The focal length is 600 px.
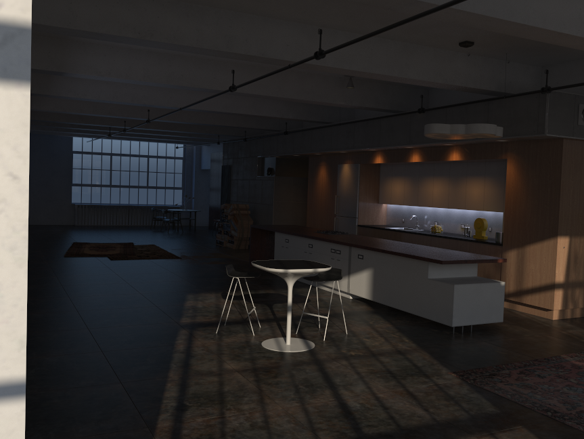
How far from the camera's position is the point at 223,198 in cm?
2042

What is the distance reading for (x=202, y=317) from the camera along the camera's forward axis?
8333 millimetres

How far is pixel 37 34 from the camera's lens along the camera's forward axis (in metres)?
9.06

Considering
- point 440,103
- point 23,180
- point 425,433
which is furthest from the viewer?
point 440,103

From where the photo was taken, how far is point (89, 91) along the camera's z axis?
12.2 metres

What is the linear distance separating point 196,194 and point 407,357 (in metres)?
20.7

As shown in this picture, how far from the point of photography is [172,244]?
18060mm

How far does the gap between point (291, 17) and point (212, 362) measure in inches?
169

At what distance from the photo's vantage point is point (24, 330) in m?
1.22

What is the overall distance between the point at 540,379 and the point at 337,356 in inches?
82.7

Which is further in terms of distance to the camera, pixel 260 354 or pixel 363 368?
pixel 260 354

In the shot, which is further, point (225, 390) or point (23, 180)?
point (225, 390)

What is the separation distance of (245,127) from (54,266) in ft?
21.4

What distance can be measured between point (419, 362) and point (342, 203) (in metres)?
8.00

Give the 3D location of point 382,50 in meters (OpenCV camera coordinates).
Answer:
(1.27, -2.37, 8.35)

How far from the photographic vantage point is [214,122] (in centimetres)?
1638

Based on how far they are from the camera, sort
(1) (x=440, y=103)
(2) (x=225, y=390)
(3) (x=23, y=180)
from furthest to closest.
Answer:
(1) (x=440, y=103) → (2) (x=225, y=390) → (3) (x=23, y=180)

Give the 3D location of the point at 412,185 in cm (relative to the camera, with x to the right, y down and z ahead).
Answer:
(259, -72, 1279)

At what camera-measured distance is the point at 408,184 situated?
509 inches

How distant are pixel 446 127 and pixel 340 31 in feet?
6.41

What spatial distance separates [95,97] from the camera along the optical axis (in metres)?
12.3

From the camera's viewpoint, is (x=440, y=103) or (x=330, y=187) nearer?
(x=440, y=103)

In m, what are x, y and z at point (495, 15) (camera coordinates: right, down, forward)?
(1.87, -1.88, 5.46)
